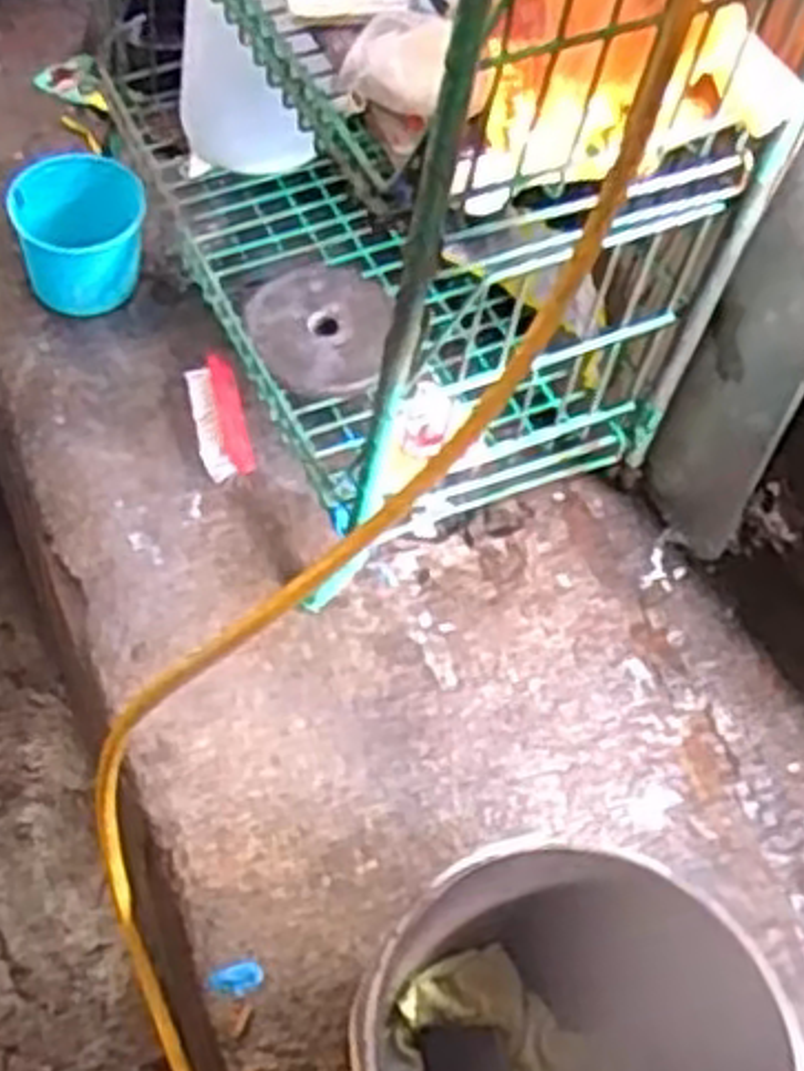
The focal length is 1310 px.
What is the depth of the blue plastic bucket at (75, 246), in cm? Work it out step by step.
Endpoints: (75, 152), (75, 319)
True size ≈ 16.6 cm
Size in pixels = 319 - 152 = 167 px
Depth = focal length * true size / size in pixels = 1310 * 16.6 / 167 = 130.2 cm
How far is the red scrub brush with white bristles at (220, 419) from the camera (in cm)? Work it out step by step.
Endpoints: (206, 358), (233, 479)
True size ≈ 11.5 cm
Size in pixels = sqrt((233 - 206)^2 + (479 - 358)^2) = 124 px
Depth = focal length * true size / size in pixels = 1310 * 11.5 / 124 = 121.5 cm
